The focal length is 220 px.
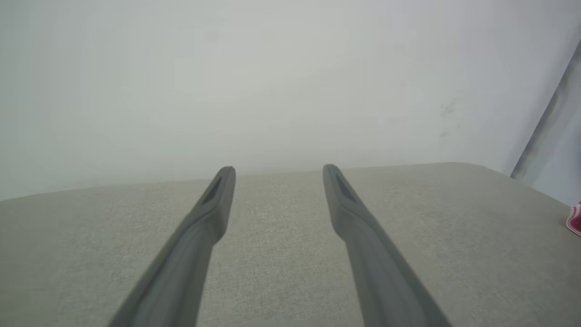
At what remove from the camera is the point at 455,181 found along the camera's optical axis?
461 mm

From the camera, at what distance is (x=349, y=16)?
0.525 metres

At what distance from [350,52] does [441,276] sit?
0.511m

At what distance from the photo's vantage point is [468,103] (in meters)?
0.733

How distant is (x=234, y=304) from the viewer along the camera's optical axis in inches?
8.09

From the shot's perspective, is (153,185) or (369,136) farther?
(369,136)

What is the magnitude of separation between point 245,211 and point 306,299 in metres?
0.154

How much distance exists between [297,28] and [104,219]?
0.515 metres

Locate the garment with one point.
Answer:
(575, 220)

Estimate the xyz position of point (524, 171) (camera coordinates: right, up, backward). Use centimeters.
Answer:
(103.3, -6.7, -92.4)

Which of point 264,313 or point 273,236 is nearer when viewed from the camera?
point 264,313

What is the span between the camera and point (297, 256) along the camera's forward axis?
25.8cm

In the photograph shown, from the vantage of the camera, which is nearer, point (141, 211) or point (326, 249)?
point (326, 249)

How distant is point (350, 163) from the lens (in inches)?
27.67

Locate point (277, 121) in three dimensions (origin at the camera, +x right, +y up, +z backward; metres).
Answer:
(-0.031, 0.094, -0.586)

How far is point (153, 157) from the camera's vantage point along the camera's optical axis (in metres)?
0.546

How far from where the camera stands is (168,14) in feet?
1.437

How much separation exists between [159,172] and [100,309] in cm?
41.9
